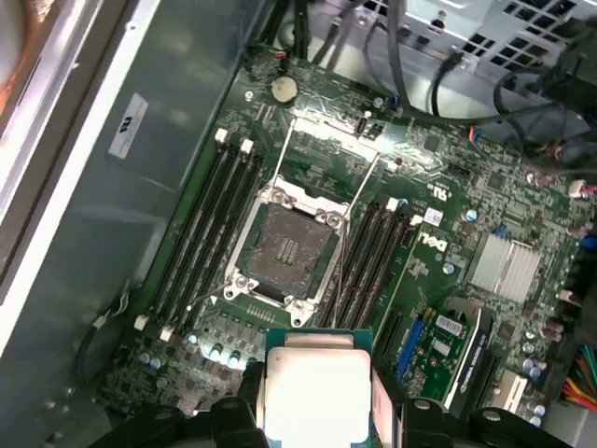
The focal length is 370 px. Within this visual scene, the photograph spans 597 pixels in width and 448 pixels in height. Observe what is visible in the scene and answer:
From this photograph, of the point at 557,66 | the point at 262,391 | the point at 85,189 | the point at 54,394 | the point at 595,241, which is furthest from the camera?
the point at 595,241

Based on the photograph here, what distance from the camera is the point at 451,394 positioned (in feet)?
0.704

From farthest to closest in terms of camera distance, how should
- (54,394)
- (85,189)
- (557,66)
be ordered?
1. (557,66)
2. (54,394)
3. (85,189)

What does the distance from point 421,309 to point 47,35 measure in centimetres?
37.7

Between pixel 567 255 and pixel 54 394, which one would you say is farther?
pixel 567 255

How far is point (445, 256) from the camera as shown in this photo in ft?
0.944

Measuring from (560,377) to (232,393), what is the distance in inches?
9.63

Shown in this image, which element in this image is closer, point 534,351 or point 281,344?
point 281,344

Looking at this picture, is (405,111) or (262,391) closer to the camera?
(262,391)

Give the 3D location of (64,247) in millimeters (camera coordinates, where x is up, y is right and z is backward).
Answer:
(-8, -102, -160)

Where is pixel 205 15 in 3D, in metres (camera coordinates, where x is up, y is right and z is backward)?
(0.114, -0.049, -0.196)

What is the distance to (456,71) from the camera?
30.6 centimetres

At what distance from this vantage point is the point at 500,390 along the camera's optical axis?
0.907 feet

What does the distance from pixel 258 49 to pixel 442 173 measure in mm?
173

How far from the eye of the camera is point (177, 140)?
0.237 metres

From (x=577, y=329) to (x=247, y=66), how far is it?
0.315 m

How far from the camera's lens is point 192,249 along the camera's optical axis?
28.0 centimetres

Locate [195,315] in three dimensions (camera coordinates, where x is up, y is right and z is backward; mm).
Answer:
(-65, -77, -279)

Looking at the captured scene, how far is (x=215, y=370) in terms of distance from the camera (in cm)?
27.9

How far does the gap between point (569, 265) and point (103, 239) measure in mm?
334

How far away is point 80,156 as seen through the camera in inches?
5.23

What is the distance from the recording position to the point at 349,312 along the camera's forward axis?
0.282 meters

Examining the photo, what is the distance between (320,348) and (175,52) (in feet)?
0.517
